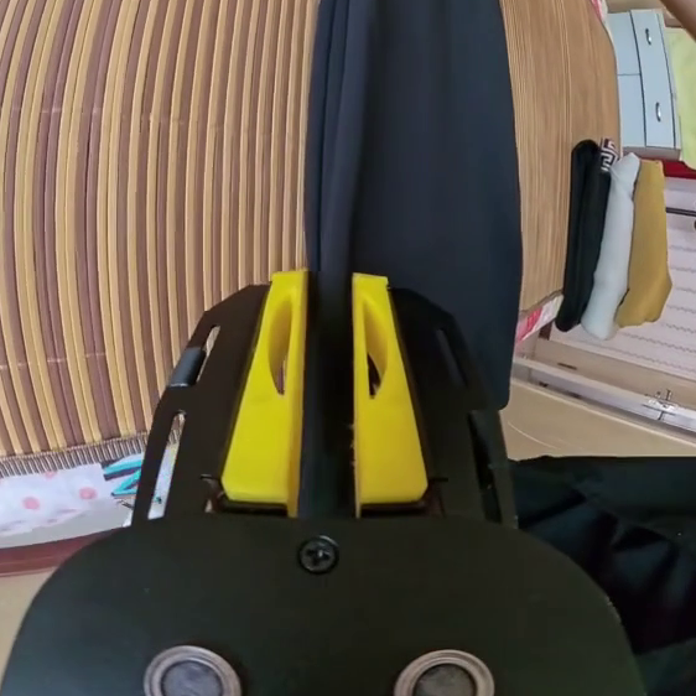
the point at (68, 208) z-depth	14.8 cm
the point at (291, 66) observed depth	19.7 cm
range to the point at (619, 171)	67.2 cm
deeper of the point at (100, 50) and the point at (97, 469)	The point at (97, 469)
